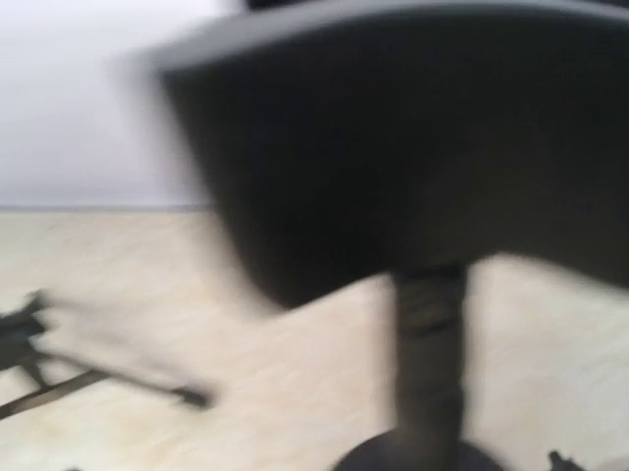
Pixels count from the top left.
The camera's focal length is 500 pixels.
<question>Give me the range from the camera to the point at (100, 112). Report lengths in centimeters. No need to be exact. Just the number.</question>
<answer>41</answer>
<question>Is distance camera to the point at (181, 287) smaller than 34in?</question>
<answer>yes</answer>
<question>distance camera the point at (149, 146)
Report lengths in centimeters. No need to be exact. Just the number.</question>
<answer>43</answer>
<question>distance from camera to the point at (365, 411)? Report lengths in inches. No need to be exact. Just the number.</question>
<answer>11</answer>
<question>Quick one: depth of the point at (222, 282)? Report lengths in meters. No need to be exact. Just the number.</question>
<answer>0.37</answer>
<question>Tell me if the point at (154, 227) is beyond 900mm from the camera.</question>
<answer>no</answer>
